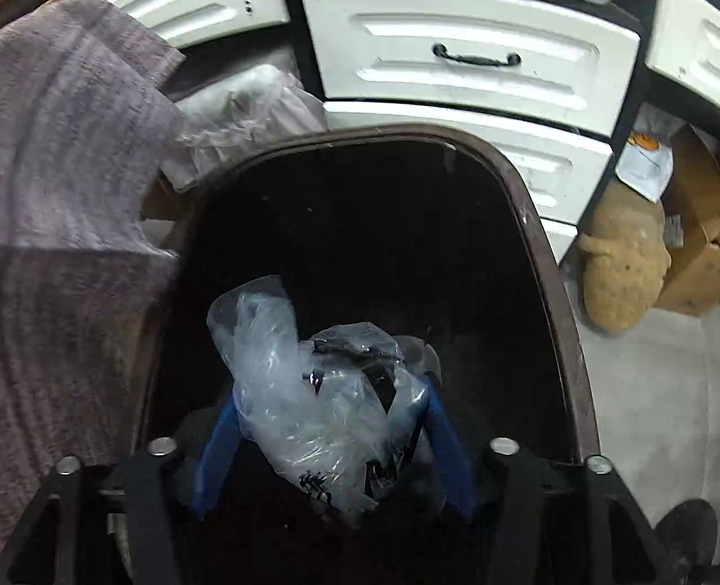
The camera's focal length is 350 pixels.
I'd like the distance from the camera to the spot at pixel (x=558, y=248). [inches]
22.2 in
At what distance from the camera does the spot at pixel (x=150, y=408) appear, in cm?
13.7 cm
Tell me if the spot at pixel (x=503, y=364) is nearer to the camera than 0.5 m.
yep
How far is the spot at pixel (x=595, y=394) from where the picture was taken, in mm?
592 mm
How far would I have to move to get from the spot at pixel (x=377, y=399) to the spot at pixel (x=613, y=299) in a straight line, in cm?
68.1 cm
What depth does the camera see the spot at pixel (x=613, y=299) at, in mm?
557 mm
